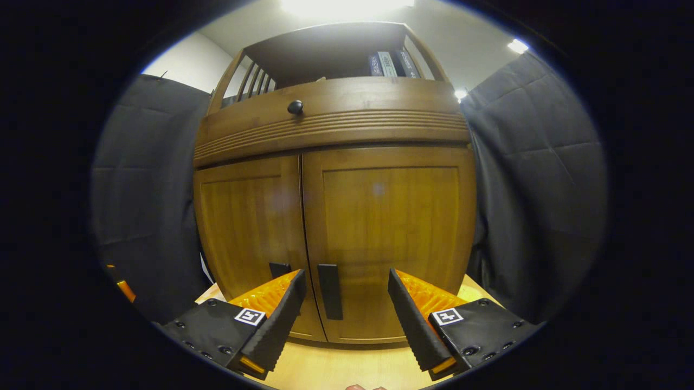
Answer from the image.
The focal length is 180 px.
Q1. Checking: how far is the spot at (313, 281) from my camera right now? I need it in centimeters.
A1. I'd estimate 26.1 centimeters.

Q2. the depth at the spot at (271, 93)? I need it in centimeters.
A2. Approximately 25.1 centimeters.

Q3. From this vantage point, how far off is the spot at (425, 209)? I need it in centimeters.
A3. Its depth is about 23.2 centimeters.

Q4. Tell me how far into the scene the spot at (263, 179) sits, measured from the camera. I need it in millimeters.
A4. Estimated at 252 millimeters.

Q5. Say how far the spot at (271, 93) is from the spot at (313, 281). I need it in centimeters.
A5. It's about 39.9 centimeters.

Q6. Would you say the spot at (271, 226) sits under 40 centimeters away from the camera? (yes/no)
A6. yes

